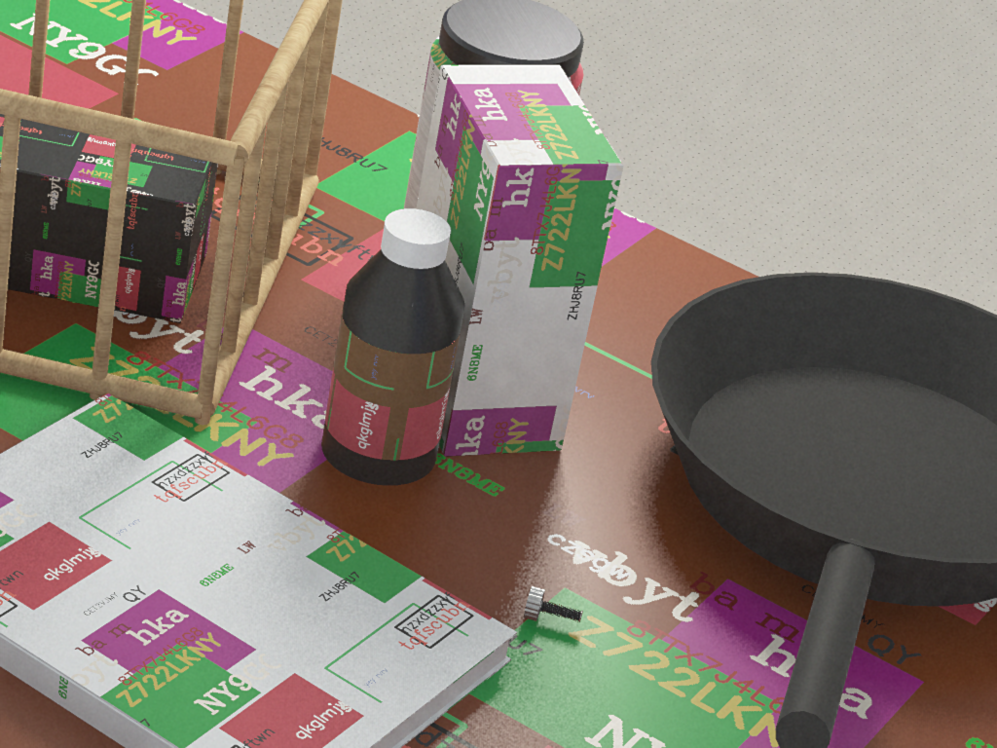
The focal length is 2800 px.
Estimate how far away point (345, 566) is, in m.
1.231
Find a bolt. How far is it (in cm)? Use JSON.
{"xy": [545, 607], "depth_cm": 124.3}
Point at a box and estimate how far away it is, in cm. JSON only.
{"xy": [517, 246], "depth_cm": 127.9}
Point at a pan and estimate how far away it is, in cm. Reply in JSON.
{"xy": [840, 450], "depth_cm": 139.3}
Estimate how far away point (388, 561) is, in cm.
123.9
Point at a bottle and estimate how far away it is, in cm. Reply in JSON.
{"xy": [395, 355], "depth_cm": 127.2}
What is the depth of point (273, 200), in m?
1.419
